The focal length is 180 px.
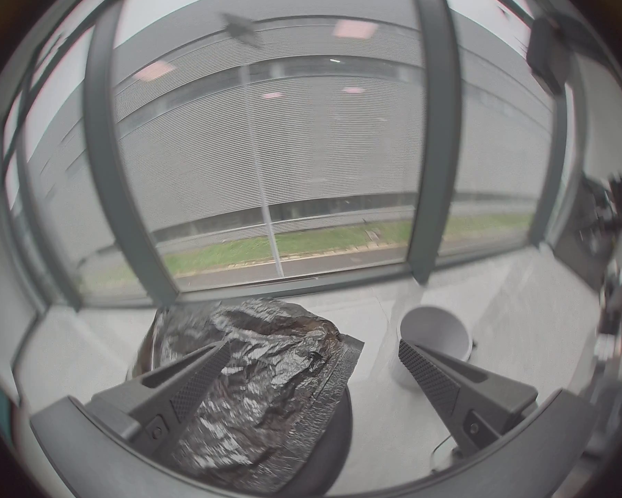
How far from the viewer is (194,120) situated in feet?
1.763

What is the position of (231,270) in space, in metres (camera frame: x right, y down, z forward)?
(-0.428, 0.114, 0.916)

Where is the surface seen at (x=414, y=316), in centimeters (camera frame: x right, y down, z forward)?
(33.1, 21.4, 49.9)

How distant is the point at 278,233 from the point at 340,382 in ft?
2.397

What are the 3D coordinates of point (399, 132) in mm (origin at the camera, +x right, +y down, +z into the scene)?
(373, -494, 630)

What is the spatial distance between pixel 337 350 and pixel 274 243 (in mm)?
713

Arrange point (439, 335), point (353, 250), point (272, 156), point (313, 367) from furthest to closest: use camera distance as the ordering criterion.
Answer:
point (353, 250), point (272, 156), point (439, 335), point (313, 367)

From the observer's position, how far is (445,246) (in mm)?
967

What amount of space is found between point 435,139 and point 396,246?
57.0cm

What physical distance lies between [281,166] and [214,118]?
33.7cm

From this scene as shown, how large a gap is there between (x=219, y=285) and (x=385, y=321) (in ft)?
2.966

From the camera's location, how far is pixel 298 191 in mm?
741

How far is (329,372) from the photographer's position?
0.564 feet

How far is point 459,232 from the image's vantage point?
92.1 centimetres

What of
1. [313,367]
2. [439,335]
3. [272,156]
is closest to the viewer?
[313,367]

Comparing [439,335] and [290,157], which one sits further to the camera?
[290,157]

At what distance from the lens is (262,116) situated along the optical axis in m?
0.571

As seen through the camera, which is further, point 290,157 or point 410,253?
point 410,253

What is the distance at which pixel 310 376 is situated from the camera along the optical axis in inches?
6.62

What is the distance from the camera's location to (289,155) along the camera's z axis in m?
0.661

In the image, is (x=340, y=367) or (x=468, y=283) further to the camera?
(x=468, y=283)

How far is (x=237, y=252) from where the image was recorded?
0.862 m

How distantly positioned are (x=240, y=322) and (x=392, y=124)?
0.846m
